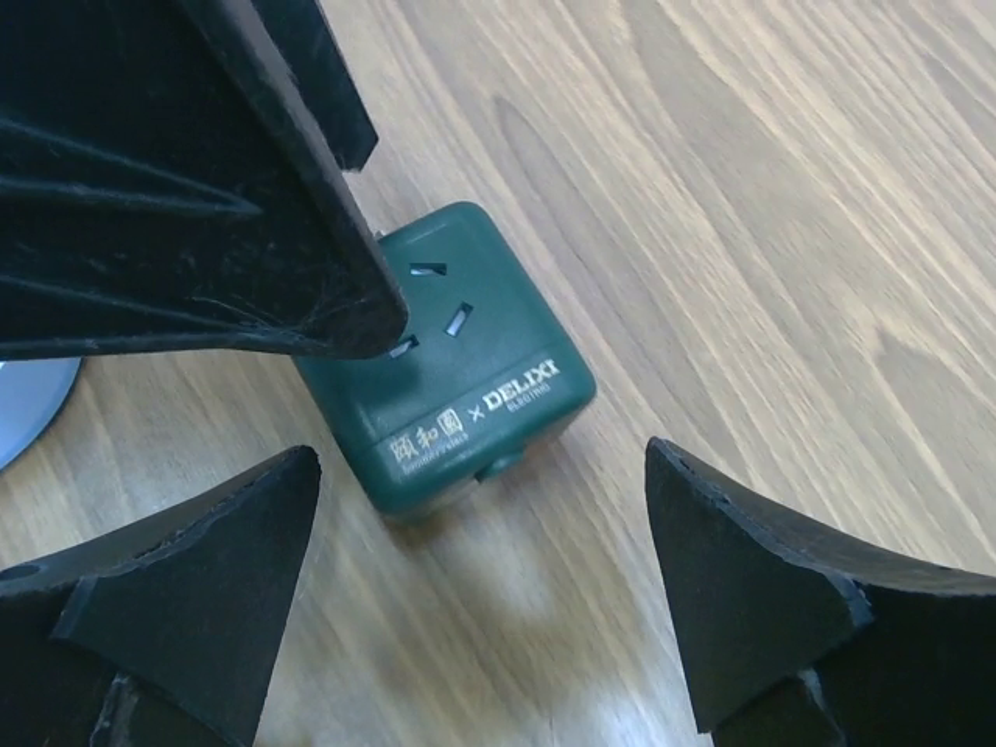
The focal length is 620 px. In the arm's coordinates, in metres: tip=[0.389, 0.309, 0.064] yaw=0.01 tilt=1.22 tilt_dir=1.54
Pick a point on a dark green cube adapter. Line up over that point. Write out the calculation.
Dark green cube adapter: pixel (486, 377)
Going straight down, the gripper lands at: (479, 457)
Gap right in the picture ≈ -0.001 m
Gap up in the picture ≈ 0.013 m
Picture right, in the arm's axes = (cos(yaw), sin(yaw)) = (cos(0.01), sin(0.01)) = (1.000, 0.010)
Picture up, in the arm's axes = (-sin(yaw), cos(yaw)) = (-0.010, 1.000)
Move = gap right × picture right + gap up × picture up = -0.001 × (1.000, 0.010) + 0.013 × (-0.010, 1.000) = (-0.001, 0.013) m
Target = tip + move = (0.389, 0.309) + (-0.001, 0.013) = (0.388, 0.322) m
Length of the move = √((-0.001)² + 0.013²) = 0.013 m
Already lined up (within 0.02 m)? 0.013 < 0.02, so yes
